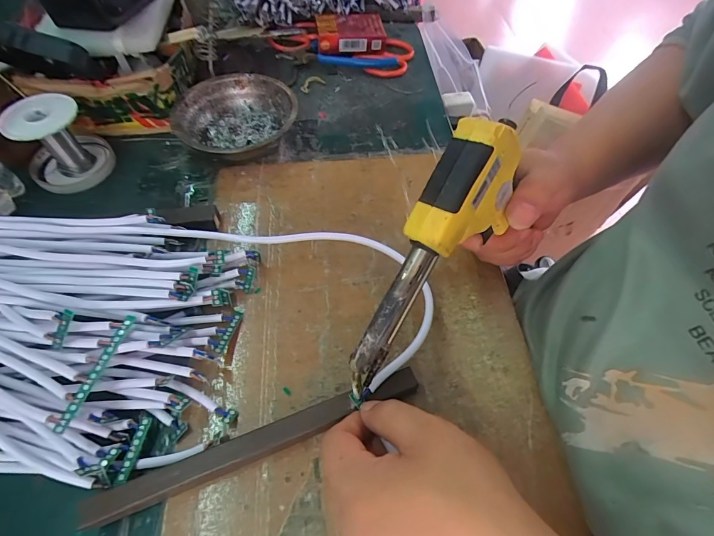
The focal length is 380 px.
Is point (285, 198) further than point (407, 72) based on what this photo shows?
No

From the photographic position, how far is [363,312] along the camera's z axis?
12.30 inches

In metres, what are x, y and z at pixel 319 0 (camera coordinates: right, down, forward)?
(-0.055, -0.388, 0.550)

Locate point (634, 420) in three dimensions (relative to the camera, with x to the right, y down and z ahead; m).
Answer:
(0.158, 0.087, 0.216)

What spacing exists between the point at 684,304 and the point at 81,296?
40.2 cm

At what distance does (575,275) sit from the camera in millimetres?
299

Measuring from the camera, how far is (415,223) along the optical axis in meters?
0.225

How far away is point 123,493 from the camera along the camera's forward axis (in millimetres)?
226

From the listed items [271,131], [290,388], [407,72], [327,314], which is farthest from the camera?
[407,72]

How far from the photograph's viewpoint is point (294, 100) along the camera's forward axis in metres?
0.402

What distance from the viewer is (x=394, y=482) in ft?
0.569

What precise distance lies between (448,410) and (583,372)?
9.1 centimetres

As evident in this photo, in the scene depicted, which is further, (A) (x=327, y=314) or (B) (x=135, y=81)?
(B) (x=135, y=81)

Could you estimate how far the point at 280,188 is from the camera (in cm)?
38.6

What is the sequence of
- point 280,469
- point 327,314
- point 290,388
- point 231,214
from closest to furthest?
1. point 280,469
2. point 290,388
3. point 327,314
4. point 231,214

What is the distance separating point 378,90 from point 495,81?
21.17 inches

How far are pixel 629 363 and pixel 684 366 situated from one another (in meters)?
0.026

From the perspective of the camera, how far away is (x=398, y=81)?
1.592ft

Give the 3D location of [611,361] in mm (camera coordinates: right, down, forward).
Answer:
(158, 58, 236)

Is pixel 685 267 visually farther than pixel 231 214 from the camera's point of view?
No

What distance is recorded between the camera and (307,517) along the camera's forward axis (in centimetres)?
23.7

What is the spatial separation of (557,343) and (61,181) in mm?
486

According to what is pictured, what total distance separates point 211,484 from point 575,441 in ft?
0.765
